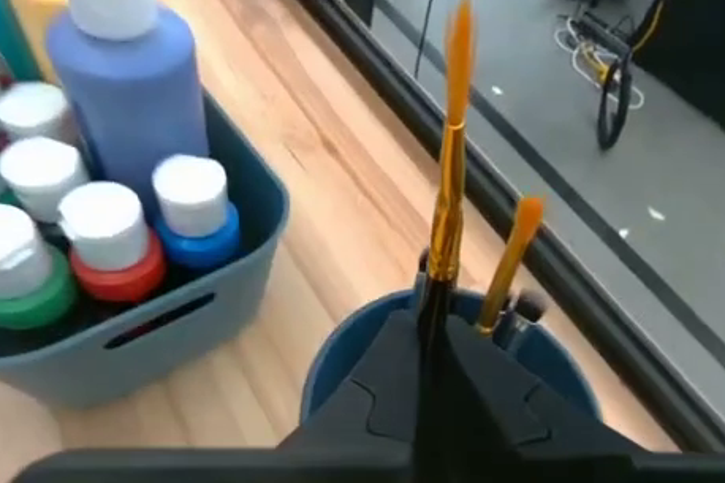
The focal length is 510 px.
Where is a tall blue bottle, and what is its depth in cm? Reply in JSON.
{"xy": [117, 37], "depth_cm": 17.3}
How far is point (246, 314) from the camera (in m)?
0.259
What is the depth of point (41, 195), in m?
0.188
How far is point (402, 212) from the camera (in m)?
0.345
